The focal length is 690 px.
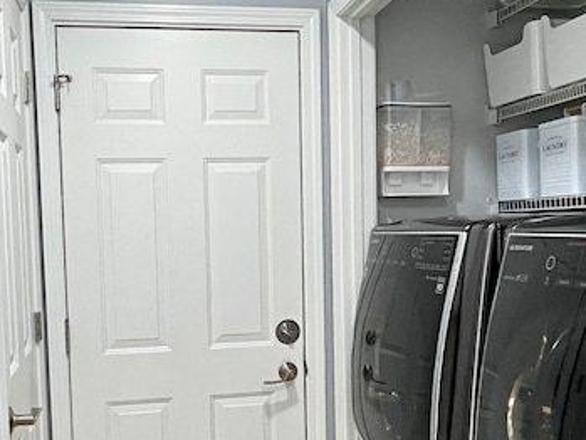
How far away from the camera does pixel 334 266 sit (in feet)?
7.91

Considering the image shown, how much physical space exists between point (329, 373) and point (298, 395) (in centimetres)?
14

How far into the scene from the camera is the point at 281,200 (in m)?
2.45

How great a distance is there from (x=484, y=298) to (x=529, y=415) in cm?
36

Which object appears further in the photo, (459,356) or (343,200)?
(343,200)

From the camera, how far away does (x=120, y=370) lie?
2.33 metres

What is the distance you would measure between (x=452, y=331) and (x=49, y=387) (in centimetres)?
136

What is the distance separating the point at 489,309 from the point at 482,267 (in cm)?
10

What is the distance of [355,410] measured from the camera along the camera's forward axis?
2.28m

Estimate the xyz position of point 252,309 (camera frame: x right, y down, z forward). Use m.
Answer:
(-0.14, 0.32, 2.43)

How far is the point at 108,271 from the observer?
232 centimetres

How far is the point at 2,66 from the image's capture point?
1.80m

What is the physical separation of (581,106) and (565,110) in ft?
0.49

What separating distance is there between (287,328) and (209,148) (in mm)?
687

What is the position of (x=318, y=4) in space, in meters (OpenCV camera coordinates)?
(0.08, -0.74, 2.48)

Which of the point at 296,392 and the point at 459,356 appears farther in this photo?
the point at 296,392

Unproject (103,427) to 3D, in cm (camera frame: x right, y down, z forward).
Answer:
(-66, 72, 231)

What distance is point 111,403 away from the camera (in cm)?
232

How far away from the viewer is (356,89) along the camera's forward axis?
238cm

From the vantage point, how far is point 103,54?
7.63ft
